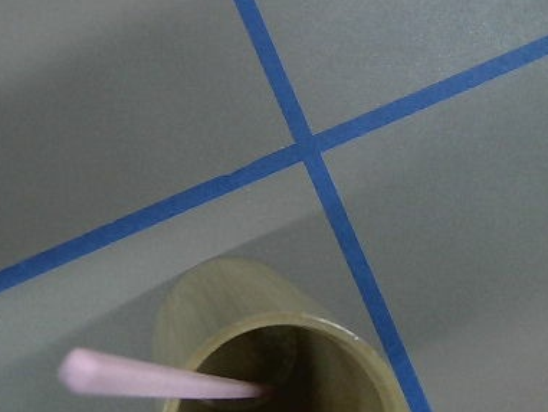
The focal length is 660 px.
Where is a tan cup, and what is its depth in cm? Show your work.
Pixel: (233, 320)
Edge pixels: (170, 364), (386, 364)
Size in pixels = 386 - 170 = 216 px
Actual size ≈ 6.9 cm
Distance from the camera = focal length * actual size / size in pixels = 660 * 6.9 / 216 = 21.1 cm
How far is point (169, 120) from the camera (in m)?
0.339
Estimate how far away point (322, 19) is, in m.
0.349
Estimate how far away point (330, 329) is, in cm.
21.2
